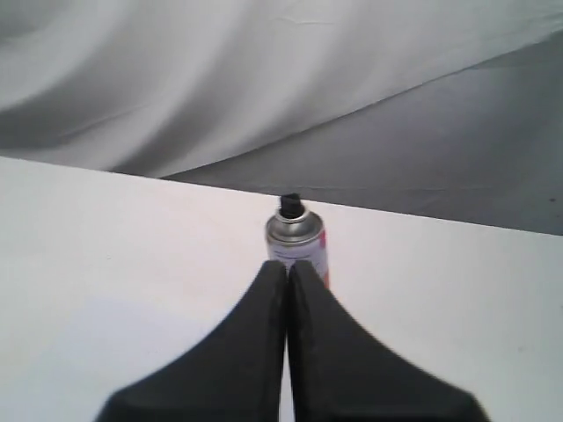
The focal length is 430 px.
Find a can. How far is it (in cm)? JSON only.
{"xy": [297, 246], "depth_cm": 39.3}
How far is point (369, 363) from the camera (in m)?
0.067
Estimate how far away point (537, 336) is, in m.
0.440
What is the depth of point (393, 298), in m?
0.497
